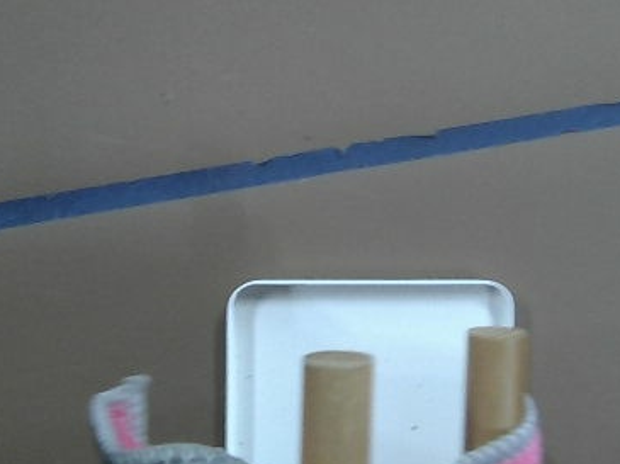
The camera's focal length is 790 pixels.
Can you tell how far the spot at (157,272) is from the camera? I need it in inches.
Answer: 11.8 inches
What distance is there between the spot at (524,39) and the spot at (243,340)? I need it in inches.
Answer: 6.2 inches
Estimate depth: the spot at (12,381). I need it in inches.
Answer: 11.9 inches
I want to know how far the spot at (608,70) is from the camera. I need it in inches.
Answer: 11.7 inches
